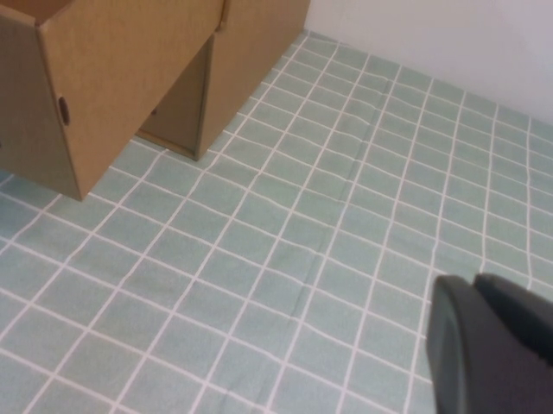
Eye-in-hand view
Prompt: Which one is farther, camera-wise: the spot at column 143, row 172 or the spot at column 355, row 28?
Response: From the camera's viewpoint, the farther of the spot at column 143, row 172 and the spot at column 355, row 28 is the spot at column 355, row 28.

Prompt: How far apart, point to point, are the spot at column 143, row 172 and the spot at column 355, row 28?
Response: Measured point to point, the spot at column 143, row 172 and the spot at column 355, row 28 are 41 cm apart.

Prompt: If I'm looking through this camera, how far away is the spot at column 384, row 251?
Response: In camera coordinates, the spot at column 384, row 251 has a depth of 50 cm.

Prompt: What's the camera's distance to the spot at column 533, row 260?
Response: In camera coordinates, the spot at column 533, row 260 has a depth of 54 cm.

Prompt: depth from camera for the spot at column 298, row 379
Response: The camera's distance to the spot at column 298, row 379 comes out to 39 cm.

